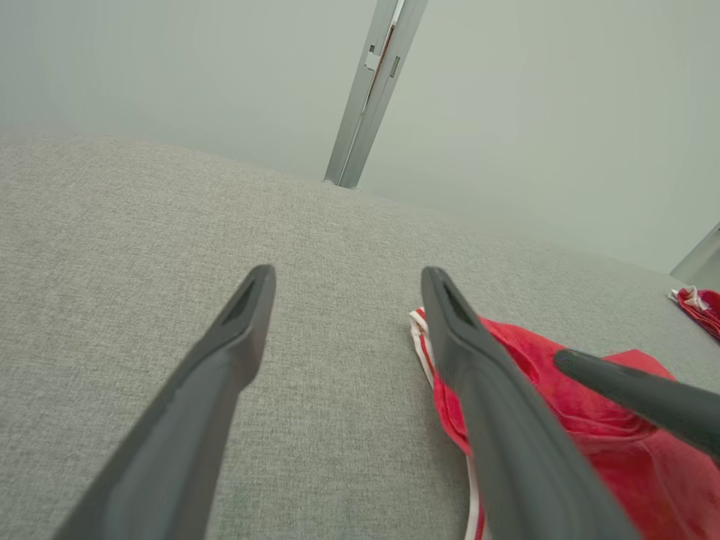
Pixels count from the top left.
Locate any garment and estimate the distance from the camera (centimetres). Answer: (576, 397), 23.3 cm
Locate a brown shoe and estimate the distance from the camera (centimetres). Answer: Can't see any brown shoe
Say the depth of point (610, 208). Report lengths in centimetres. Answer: Roughly 89.1 cm
